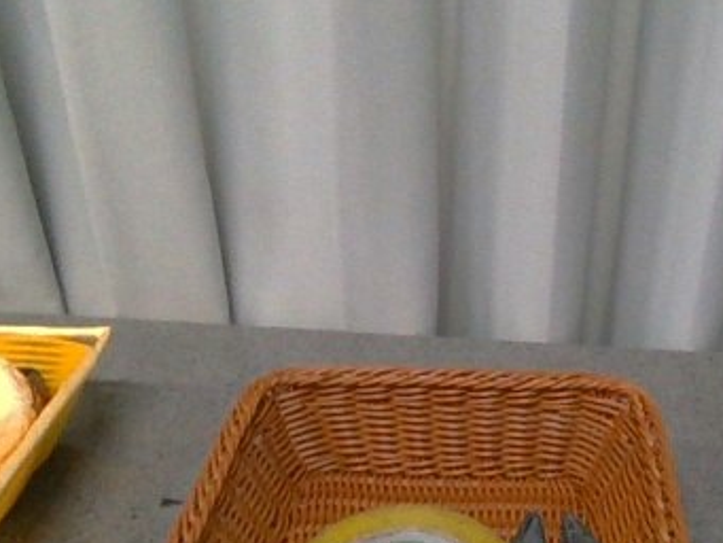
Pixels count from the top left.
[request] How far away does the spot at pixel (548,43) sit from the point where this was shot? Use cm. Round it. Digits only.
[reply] 57
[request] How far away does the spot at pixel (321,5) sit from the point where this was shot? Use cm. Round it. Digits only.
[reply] 58
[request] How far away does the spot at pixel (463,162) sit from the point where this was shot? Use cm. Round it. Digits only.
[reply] 64
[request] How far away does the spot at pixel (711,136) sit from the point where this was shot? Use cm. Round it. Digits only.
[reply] 57
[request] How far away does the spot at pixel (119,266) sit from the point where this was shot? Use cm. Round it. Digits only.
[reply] 70
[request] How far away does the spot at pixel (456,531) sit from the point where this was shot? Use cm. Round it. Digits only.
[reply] 39
